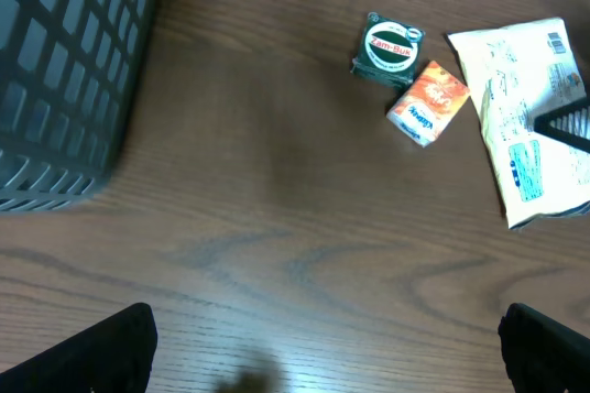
Prompt: Consider the small orange packet. Is the barcode to its right or its left in the image?
Response: right

Prompt: As the frame is displayed, does the small orange packet sit down or up from the barcode?
Response: down

Prompt: Does the small orange packet come in wider than 1 inch? Yes or no?
Response: yes

